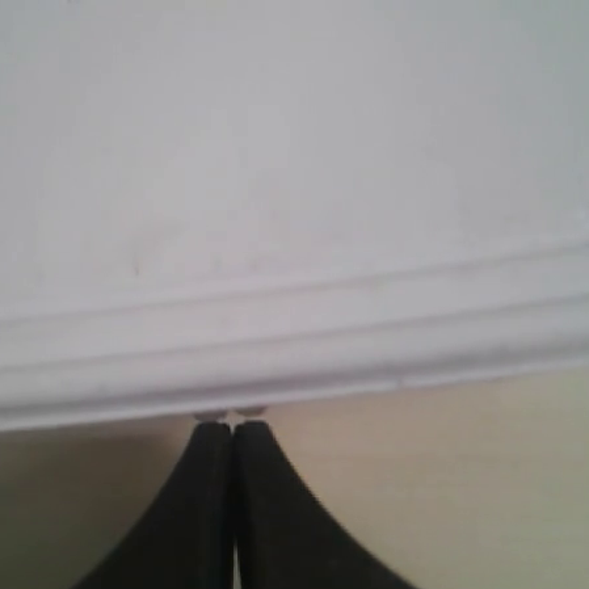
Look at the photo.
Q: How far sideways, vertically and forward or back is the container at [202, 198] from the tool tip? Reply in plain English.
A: Travel 0.006 meters left, 0.039 meters up and 0.056 meters forward.
